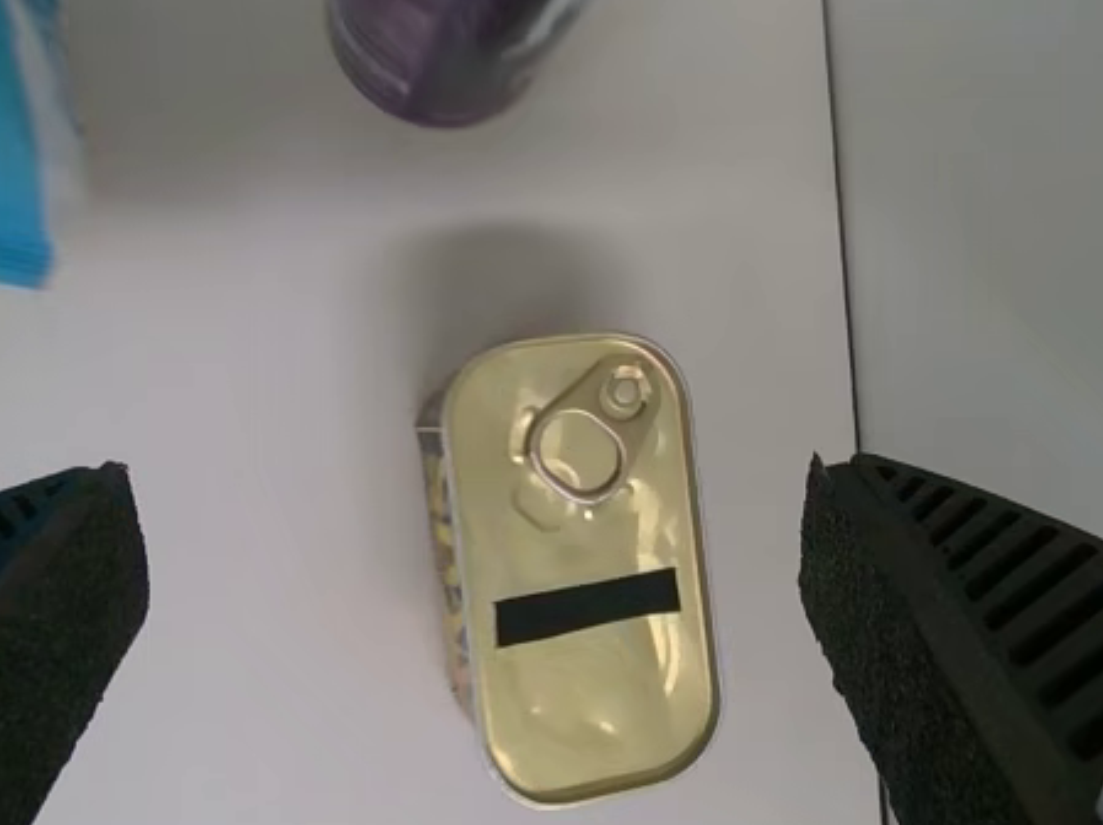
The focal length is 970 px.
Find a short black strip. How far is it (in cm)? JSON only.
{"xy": [553, 612], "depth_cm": 19.1}
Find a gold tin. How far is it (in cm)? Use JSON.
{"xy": [558, 438], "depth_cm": 19.0}
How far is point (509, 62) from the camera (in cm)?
20.3
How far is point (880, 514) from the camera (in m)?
0.10
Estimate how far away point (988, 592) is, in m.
0.09
